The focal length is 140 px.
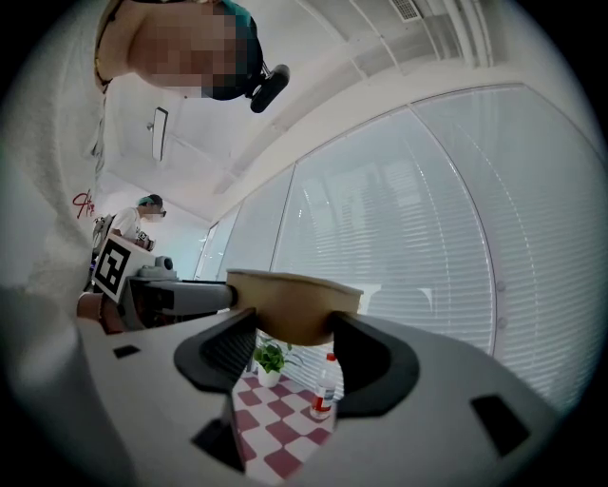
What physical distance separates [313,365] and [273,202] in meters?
1.27

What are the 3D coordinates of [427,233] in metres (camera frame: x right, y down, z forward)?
(0.485, -0.032, 0.426)

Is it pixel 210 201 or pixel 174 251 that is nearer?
pixel 174 251

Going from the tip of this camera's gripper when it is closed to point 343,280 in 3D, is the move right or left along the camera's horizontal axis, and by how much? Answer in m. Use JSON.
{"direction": "right", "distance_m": 0.208}

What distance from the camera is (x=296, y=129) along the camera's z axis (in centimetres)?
169.5

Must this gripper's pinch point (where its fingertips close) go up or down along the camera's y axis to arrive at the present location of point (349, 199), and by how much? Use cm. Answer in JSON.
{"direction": "up", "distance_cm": 28.9}

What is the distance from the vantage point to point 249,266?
1.19 m

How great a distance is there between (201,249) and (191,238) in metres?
0.38

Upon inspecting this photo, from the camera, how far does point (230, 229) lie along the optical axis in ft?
6.36

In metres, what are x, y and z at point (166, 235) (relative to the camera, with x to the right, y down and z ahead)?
(-3.001, -0.156, 2.606)

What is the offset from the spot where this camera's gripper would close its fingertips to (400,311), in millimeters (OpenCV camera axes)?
(363, 188, 301)

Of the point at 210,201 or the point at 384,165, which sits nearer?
the point at 384,165

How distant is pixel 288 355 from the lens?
620mm

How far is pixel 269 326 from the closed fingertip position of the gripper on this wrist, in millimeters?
21

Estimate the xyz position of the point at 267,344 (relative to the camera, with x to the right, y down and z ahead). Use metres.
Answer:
(-0.131, 0.443, 0.536)

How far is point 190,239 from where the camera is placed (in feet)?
9.79

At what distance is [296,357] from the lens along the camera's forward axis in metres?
0.59

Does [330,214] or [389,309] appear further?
[330,214]

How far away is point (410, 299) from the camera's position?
15.72 inches

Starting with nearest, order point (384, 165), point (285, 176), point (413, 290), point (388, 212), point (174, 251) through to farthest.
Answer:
point (413, 290) → point (388, 212) → point (384, 165) → point (285, 176) → point (174, 251)

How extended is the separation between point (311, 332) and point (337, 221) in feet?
2.32

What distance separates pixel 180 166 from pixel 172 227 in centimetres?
140.9

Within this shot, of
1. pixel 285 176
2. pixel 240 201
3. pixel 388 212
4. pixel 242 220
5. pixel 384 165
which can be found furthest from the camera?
pixel 240 201

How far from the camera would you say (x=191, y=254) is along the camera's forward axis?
9.629 feet

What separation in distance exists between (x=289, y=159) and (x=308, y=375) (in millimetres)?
1786

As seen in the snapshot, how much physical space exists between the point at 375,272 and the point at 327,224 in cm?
37.1

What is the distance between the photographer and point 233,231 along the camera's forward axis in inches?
71.92
